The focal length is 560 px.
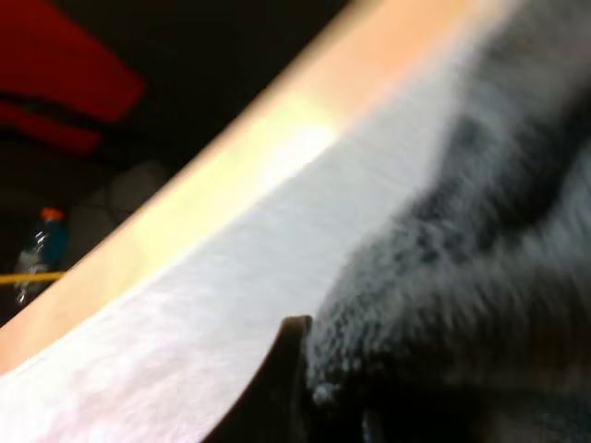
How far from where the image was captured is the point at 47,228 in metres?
1.16

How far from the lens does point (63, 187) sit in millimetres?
1157

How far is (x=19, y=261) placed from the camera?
1.17 m

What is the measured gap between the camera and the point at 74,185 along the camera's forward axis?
3.831ft

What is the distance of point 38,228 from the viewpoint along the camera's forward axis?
3.815 feet

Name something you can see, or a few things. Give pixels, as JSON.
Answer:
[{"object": "towel", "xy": [462, 258]}]
